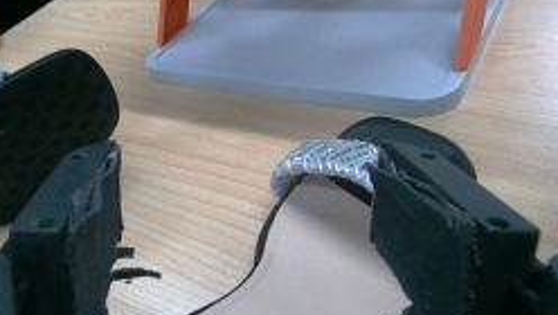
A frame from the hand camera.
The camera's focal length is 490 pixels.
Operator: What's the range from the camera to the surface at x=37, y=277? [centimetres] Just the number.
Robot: 6.6
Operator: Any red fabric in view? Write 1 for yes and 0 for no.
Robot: 0
